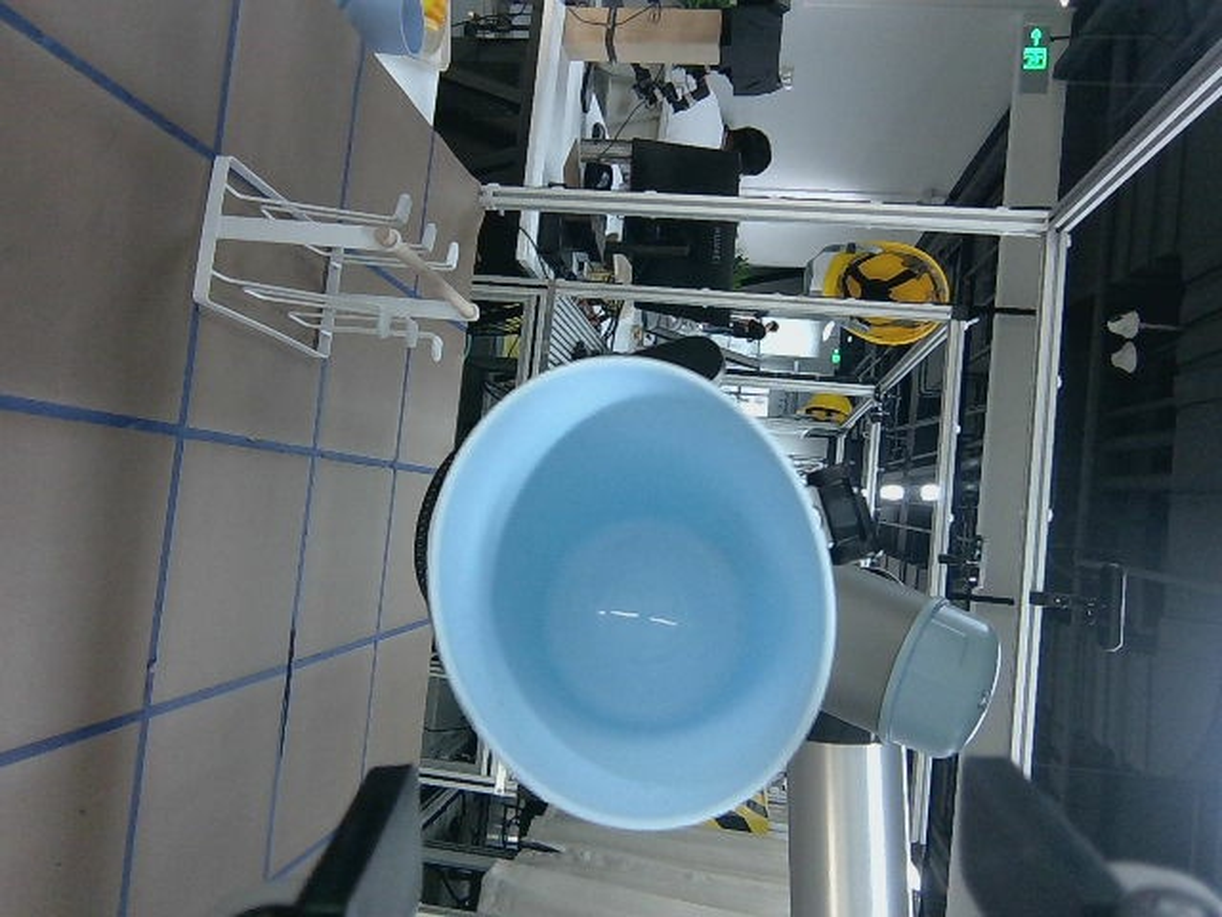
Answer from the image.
Question: Is the blue cup at 634,606's width under 30 millimetres? Yes or no?
Answer: no

Question: How far away does the blue cup at 634,606 sit from the point where this was shot? Give it in mm. Answer in a sentence.
Answer: The distance between the camera and the blue cup at 634,606 comes out to 205 millimetres.

